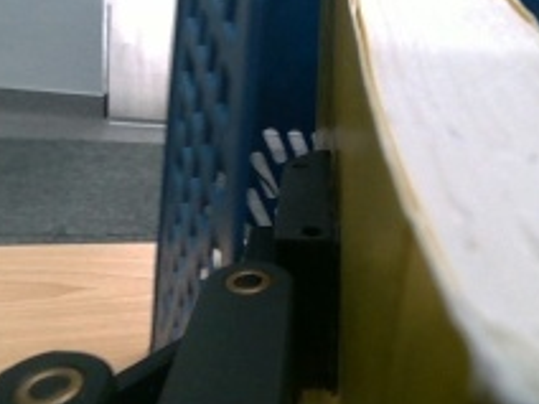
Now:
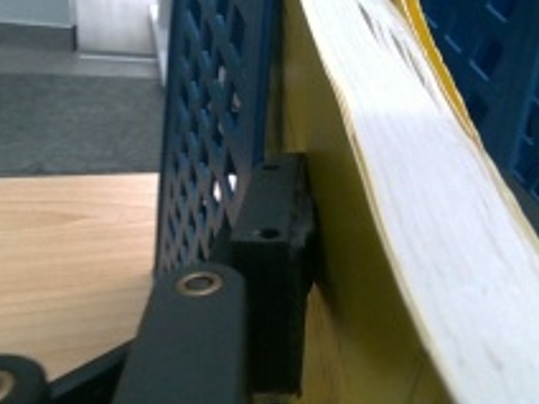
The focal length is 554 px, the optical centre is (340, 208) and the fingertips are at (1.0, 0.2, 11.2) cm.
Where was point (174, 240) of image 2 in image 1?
[165, 319]
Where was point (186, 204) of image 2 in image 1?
[184, 270]
